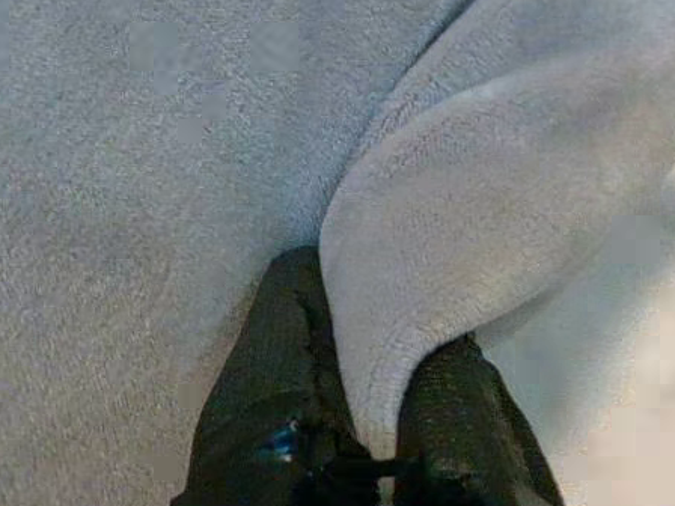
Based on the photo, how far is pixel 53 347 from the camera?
0.075 m

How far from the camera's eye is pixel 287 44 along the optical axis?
9.5cm

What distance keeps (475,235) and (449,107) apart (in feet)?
0.073

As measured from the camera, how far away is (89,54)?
82 mm

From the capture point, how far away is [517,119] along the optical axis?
8.7cm

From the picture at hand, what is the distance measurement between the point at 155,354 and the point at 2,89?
0.133 feet

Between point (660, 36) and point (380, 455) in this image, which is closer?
point (380, 455)

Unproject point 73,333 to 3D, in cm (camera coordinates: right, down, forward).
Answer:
(-3.4, 1.0, 7.6)

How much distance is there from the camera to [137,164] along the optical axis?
3.27 inches

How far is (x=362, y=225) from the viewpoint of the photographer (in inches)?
3.26

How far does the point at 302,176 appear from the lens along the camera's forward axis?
9.4 centimetres

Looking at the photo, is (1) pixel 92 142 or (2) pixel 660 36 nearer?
(1) pixel 92 142

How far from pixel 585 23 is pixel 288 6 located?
4.6cm

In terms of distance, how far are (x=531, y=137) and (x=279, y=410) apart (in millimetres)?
51

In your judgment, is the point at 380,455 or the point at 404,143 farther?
the point at 404,143

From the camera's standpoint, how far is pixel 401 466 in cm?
6.3

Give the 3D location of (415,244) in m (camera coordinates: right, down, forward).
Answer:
(0.009, -0.001, 0.076)

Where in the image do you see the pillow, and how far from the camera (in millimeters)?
(478, 210), 79 millimeters
